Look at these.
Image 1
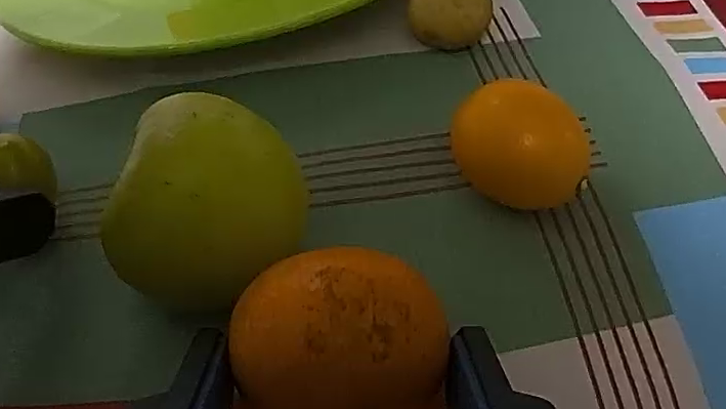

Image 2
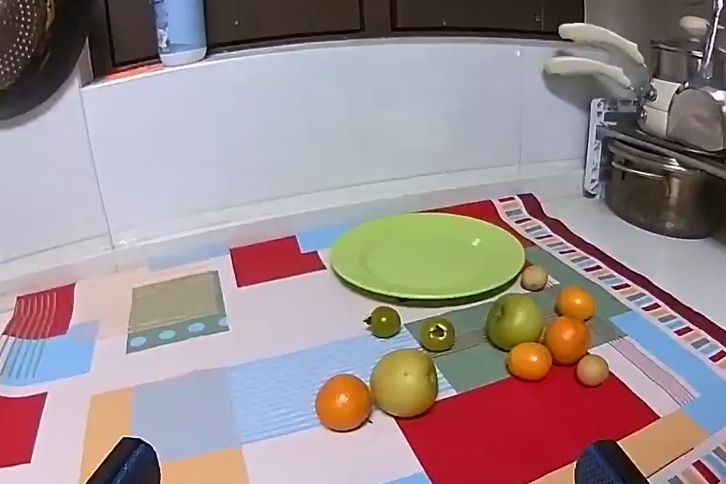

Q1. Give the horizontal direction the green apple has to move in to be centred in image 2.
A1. Left.

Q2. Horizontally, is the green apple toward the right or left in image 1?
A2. Left.

